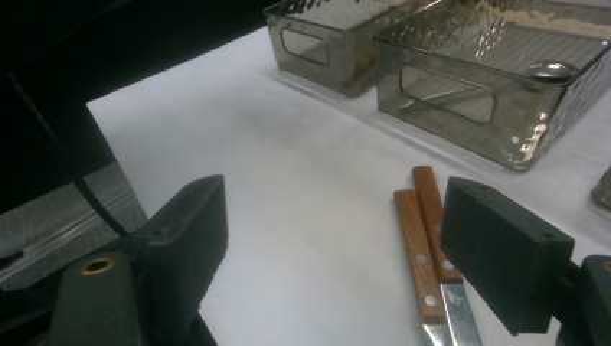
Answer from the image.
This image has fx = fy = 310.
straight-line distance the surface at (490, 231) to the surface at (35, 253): 59.2 in.
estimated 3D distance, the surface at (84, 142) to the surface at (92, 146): 1.3 in.
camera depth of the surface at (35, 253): 44.7 in.
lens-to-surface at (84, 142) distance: 48.2 in.
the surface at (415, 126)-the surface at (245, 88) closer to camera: The surface at (415, 126).
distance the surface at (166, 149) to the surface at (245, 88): 5.2 in.
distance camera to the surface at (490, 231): 3.1 in.
